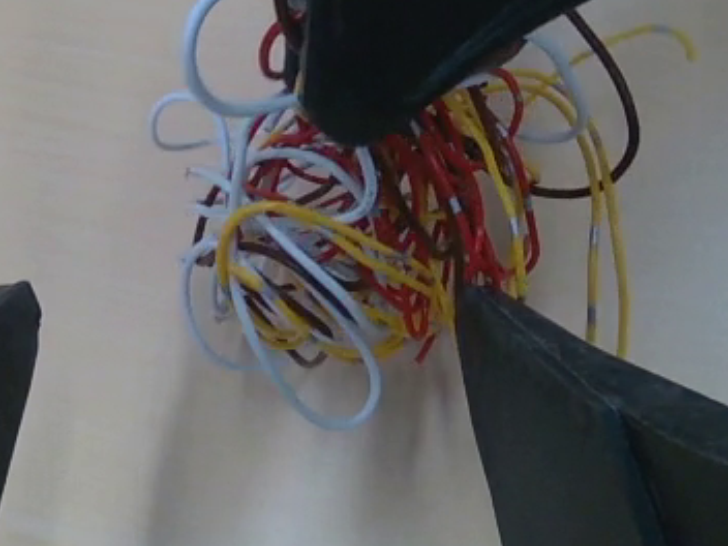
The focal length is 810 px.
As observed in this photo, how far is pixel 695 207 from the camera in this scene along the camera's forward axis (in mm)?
198

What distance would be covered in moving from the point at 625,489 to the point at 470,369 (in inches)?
2.54

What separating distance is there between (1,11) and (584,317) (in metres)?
0.191

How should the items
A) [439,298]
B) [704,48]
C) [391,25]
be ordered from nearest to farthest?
[391,25], [439,298], [704,48]

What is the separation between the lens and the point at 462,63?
0.103m

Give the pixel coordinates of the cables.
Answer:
(375, 224)

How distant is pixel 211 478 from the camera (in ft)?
0.679

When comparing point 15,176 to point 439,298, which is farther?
point 15,176

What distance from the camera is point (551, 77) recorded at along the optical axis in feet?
0.666

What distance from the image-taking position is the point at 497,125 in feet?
0.589

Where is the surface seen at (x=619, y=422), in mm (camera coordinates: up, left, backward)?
(-15, -26, -89)

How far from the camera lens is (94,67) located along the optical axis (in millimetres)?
227

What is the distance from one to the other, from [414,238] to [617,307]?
0.062 m

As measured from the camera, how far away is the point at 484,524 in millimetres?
196

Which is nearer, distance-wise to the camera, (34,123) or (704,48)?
(704,48)

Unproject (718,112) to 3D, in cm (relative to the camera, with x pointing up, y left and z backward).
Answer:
(3.9, -8.4, -20.1)

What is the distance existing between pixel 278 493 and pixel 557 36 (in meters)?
0.135

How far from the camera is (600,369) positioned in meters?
0.104
